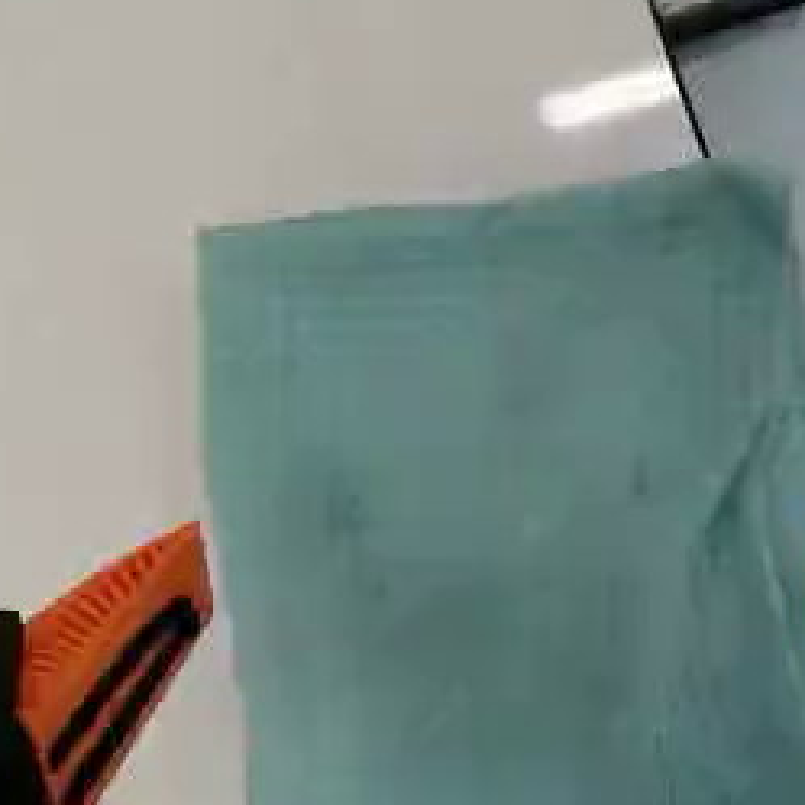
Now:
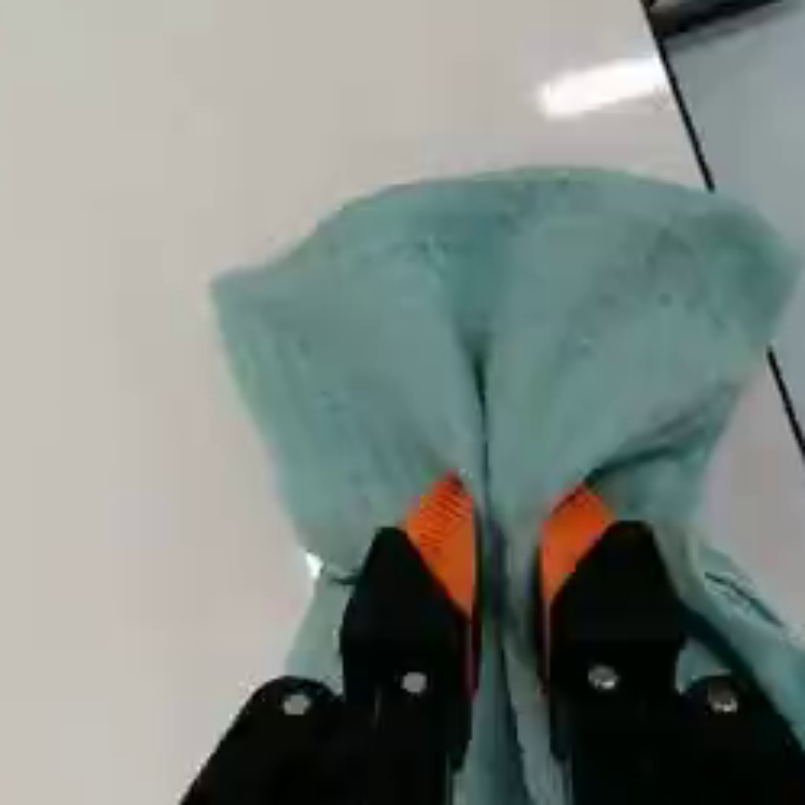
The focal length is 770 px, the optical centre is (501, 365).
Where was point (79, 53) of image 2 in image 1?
[117, 47]
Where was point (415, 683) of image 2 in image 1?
moved
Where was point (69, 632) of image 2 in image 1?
hidden
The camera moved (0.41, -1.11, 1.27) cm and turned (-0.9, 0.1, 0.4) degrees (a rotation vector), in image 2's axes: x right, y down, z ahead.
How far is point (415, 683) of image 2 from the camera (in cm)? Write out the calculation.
In image 1: it moved, so can't triangulate
Estimated depth: about 12.4 cm
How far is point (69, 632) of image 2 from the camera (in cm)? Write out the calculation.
In image 1: hidden, so can't triangulate
Estimated depth: about 23.0 cm
